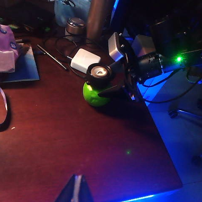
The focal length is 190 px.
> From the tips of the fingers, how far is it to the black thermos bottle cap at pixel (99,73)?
38.8 cm.
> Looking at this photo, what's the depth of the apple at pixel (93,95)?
49.3 cm.
